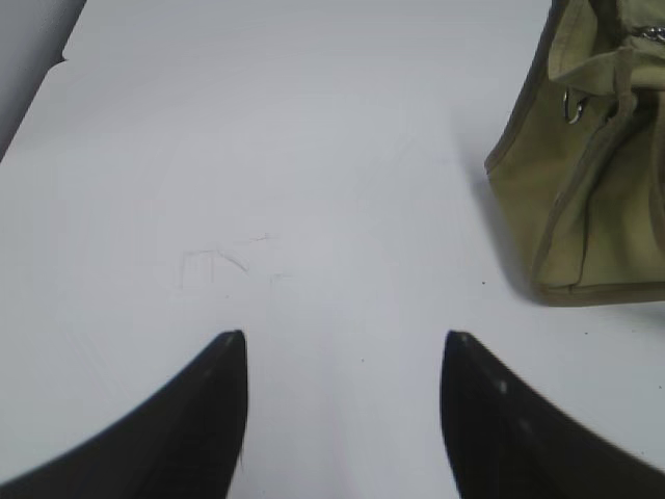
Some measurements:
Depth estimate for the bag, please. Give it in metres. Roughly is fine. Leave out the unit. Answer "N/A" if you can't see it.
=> 0.36
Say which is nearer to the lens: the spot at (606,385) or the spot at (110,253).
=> spot at (606,385)
